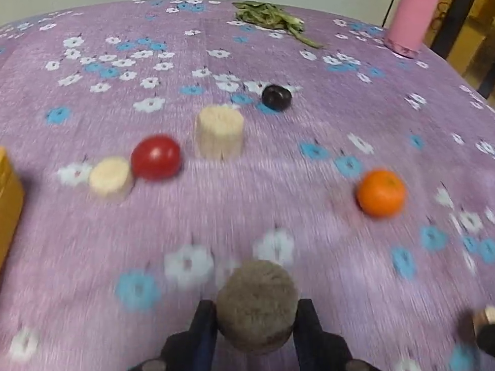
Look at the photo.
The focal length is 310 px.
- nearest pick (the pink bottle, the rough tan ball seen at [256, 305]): the rough tan ball
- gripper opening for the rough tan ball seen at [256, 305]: 1.1 inches
